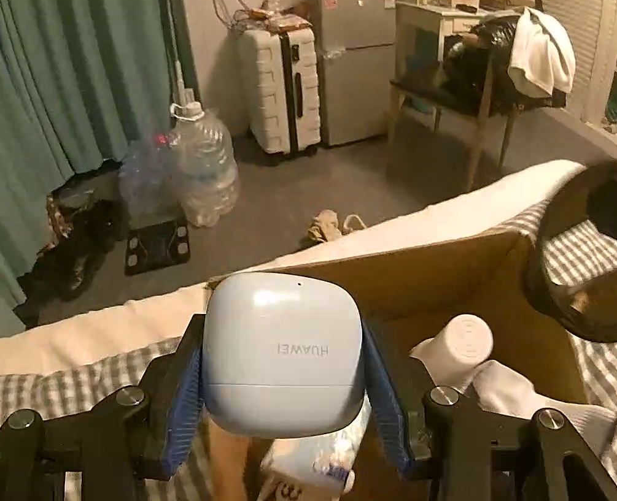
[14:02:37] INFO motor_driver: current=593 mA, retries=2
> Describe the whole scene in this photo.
A gripper holds a small, rounded white case above an open cardboard box that contains a few items, with checked and cream fabric around it. Behind it is a room with a grey floor, a green curtain, large clear plastic bottles, a suitcase, a fridge and a chair piled with things.
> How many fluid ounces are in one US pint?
16 US fluid ounces
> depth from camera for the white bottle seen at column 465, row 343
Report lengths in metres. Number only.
0.2
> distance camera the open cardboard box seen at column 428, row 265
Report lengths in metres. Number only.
0.2
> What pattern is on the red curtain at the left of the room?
The curtain is green and looks plain.
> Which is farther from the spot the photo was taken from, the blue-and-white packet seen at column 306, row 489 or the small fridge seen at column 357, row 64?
small fridge
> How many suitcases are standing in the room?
One
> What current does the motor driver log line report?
The log line reports a current of 593 mA.
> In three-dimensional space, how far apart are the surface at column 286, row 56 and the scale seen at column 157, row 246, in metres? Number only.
0.9
